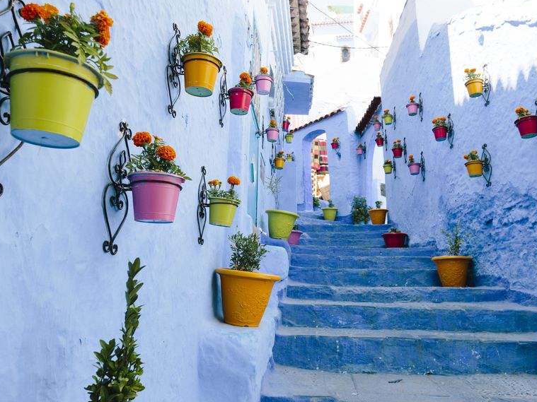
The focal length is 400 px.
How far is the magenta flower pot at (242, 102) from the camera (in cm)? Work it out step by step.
Edges: (240, 87), (240, 115)
Real span ~ 22.8 cm
Span in pixels = 115 - 87 = 28 px
Distance from the camera = focal length * real span / span in pixels = 400 * 22.8 / 28 = 325.7 cm
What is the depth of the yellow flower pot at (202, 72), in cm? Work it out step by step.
Edges: (201, 52), (201, 97)
Real span ~ 24.4 cm
Span in pixels = 97 - 52 = 45 px
Distance from the camera = focal length * real span / span in pixels = 400 * 24.4 / 45 = 216.9 cm
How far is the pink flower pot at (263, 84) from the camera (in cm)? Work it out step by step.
Edges: (264, 73), (264, 95)
Real span ~ 24.0 cm
Span in pixels = 95 - 73 = 22 px
Distance from the camera = focal length * real span / span in pixels = 400 * 24.0 / 22 = 436.4 cm
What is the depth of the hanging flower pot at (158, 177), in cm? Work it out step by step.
Edges: (148, 131), (148, 222)
Real span ~ 33.8 cm
Span in pixels = 222 - 131 = 91 px
Distance from the camera = focal length * real span / span in pixels = 400 * 33.8 / 91 = 148.6 cm
